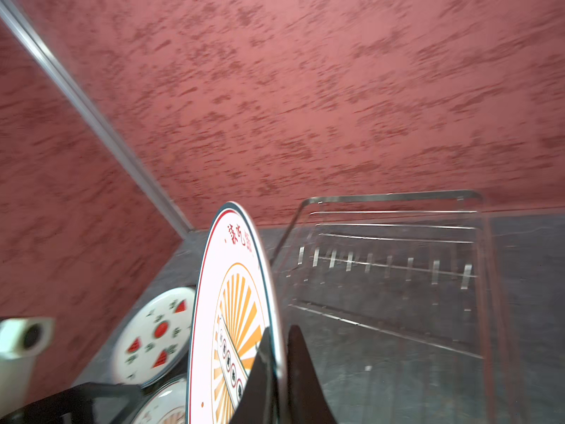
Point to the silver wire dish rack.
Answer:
(398, 227)

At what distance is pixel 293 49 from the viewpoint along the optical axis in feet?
1.286

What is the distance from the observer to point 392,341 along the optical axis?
36.2cm

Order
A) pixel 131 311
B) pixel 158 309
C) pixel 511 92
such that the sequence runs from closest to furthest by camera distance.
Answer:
1. pixel 511 92
2. pixel 158 309
3. pixel 131 311

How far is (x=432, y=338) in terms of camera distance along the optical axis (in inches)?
13.54

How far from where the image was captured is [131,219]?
0.757 meters

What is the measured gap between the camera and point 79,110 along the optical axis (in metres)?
0.648

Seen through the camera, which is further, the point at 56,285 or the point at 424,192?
the point at 56,285

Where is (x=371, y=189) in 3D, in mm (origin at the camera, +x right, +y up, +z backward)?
(194, 46, -523)

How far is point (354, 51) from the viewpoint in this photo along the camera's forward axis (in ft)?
1.200

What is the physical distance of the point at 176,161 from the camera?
2.261 feet

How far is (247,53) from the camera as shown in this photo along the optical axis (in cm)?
42.0

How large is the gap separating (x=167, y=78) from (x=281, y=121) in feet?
0.892

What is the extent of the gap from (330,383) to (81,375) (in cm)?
61.4

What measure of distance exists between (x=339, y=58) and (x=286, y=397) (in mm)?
428

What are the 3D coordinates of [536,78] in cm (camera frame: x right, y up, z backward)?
(34.2, 16.9, -32.2)

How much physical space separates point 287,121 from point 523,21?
0.348 metres

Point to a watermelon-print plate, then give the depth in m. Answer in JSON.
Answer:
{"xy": [156, 334], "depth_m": 0.530}

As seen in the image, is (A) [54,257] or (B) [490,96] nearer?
(B) [490,96]
